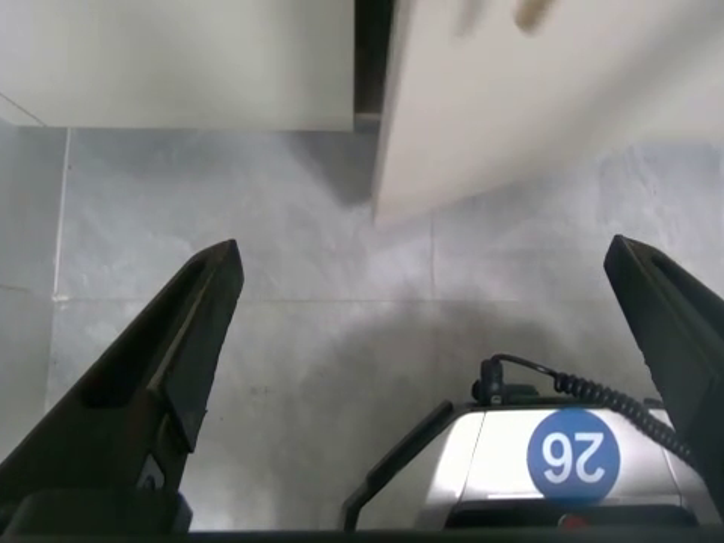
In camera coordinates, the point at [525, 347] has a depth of 29 in.
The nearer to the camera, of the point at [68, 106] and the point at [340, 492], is the point at [68, 106].
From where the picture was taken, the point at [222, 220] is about 30 in away.
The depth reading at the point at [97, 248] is 29 in.
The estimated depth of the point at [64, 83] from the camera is 21 in.
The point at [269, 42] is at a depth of 18 in.
